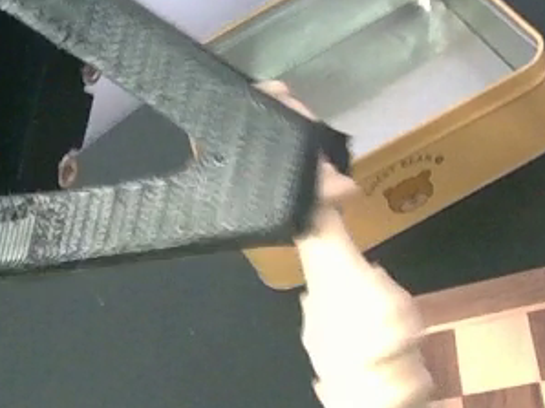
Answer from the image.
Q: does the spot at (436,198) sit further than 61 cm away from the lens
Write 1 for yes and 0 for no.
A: 0
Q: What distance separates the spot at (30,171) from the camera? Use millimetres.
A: The spot at (30,171) sits about 132 mm away.
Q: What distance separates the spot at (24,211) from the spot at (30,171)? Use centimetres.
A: Roughly 3.5 cm in a straight line.
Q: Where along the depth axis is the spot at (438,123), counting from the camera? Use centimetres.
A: Roughly 33.1 cm from the viewpoint.
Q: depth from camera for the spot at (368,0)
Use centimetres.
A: Roughly 48.6 cm.
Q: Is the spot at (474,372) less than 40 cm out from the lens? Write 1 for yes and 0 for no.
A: 1
